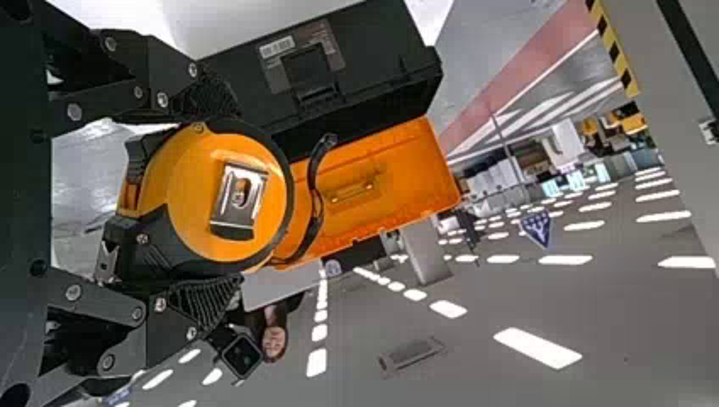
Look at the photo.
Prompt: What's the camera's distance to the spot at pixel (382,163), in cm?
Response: Its depth is about 71.0cm.

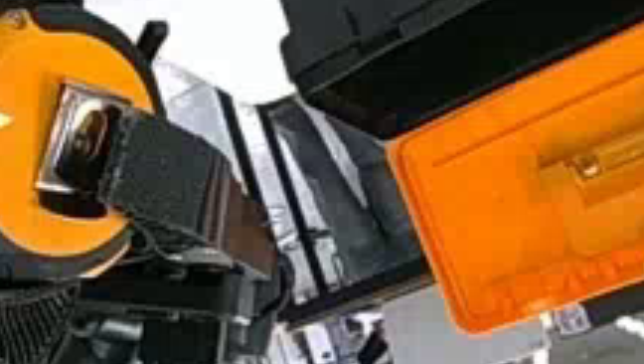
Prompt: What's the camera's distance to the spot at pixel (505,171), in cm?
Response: Its depth is about 56.7cm.

